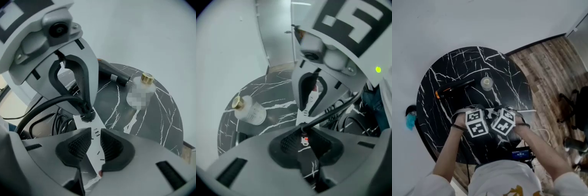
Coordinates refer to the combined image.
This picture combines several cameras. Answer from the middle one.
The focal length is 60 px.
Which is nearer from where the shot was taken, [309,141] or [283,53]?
[309,141]

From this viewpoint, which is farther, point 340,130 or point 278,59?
point 278,59

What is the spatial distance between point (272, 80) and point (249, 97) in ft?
0.550

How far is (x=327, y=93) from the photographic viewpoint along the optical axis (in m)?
0.092

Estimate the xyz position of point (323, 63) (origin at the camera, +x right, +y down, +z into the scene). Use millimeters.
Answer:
(46, -56, 78)

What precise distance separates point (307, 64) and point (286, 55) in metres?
2.037

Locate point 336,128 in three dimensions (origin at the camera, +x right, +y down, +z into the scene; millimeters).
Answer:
(117, 87, 122)

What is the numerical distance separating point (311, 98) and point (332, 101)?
0.072 metres

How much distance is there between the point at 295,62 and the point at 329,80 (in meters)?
2.100

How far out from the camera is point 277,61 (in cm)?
172.0

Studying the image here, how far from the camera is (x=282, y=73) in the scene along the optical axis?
11.89 inches

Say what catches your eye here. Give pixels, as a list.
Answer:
- cord (333, 113)

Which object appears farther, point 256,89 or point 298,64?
point 256,89

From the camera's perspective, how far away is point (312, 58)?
2.75 inches

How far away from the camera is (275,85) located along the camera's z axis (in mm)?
255

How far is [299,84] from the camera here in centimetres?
11.7

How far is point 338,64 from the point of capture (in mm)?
53

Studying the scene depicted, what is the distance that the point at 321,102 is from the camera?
0.102 metres
